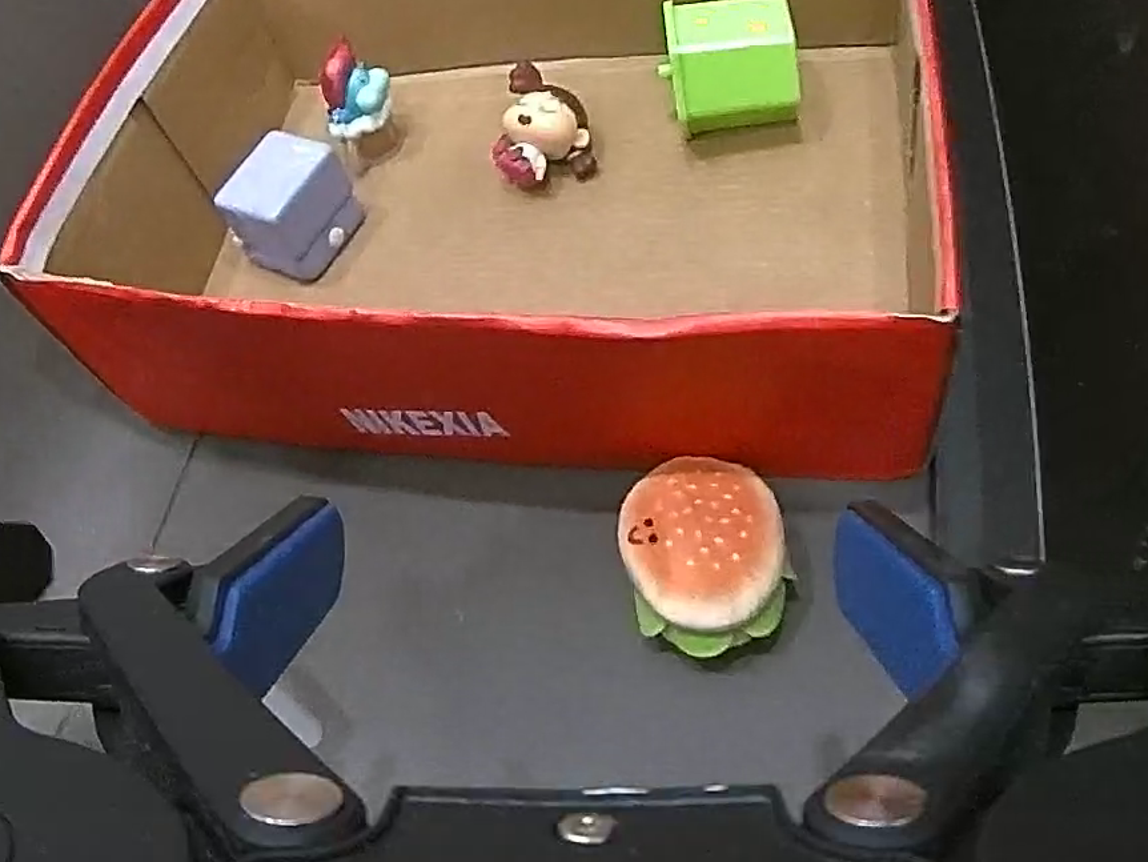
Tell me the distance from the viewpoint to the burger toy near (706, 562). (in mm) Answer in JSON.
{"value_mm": 267}
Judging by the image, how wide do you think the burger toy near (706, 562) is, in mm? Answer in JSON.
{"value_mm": 45}
